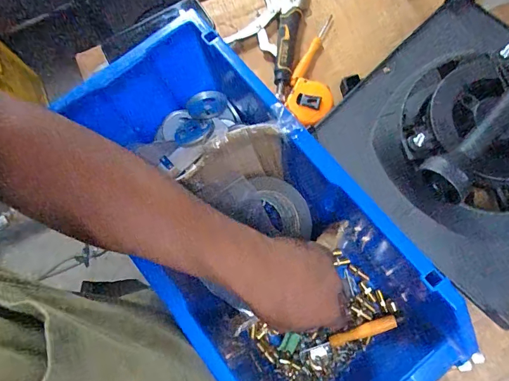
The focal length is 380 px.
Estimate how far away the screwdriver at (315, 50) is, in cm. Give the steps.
Edge pixels: (332, 15), (293, 84)
Actual span across the line of sight ≈ 11.9 cm
Span in the image = √((332 - 293)² + (84 - 15)²) = 79 px
Depth = focal length × actual span / span in the image = 380 × 11.9 / 79 = 57.2 cm
